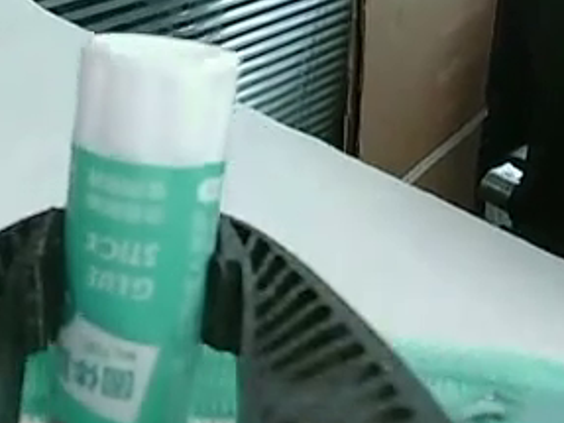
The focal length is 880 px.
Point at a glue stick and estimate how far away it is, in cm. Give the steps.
Position in the image: (144, 193)
Edges: (67, 265), (205, 281)
Span in pixels = √((205 - 67)² + (281 - 265)²) = 139 px
Actual span ≈ 2.0 cm
Depth = focal length × actual span / span in pixels = 880 × 2.0 / 139 = 12.7 cm
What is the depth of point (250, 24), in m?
1.157
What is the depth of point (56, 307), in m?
0.127
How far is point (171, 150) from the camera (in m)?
0.122
